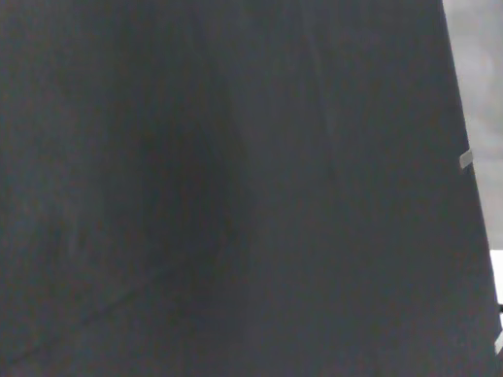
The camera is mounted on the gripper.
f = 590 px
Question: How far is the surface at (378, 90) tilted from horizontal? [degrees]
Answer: 0 deg

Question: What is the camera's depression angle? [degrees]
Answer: 41 deg

